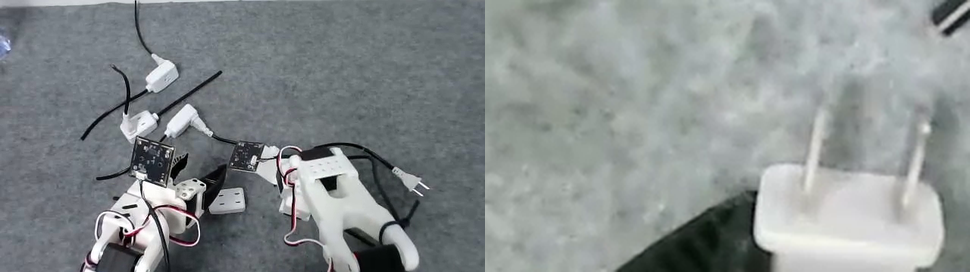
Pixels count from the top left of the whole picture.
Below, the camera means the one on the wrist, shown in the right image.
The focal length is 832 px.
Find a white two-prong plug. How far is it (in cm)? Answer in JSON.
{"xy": [844, 222], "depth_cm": 10.8}
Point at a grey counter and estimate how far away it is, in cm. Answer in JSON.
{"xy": [510, 14], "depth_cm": 10.3}
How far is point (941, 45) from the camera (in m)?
0.107
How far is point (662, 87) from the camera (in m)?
0.108
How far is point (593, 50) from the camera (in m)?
0.106
